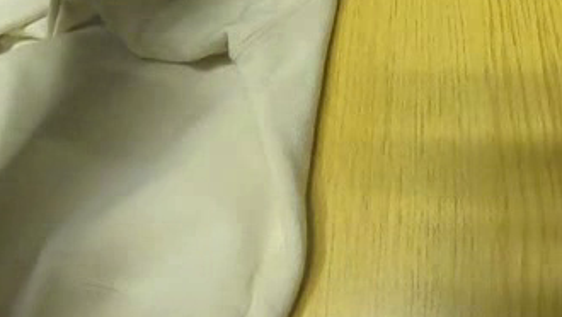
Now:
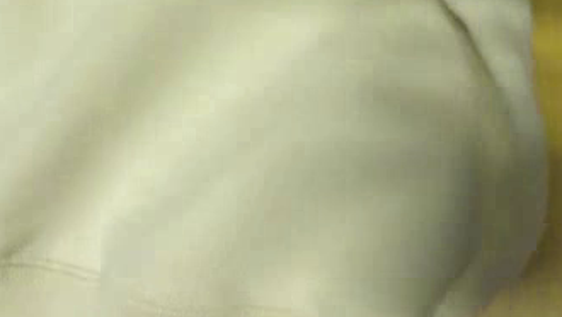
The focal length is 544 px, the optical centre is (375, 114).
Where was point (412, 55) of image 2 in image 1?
[229, 131]
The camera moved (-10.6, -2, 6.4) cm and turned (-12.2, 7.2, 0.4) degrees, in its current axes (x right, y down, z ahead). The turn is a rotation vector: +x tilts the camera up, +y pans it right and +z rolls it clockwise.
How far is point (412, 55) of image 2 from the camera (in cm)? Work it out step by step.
Match in image 1: (229, 131)
Lens distortion: too large to triangulate
Depth ~ 16.1 cm
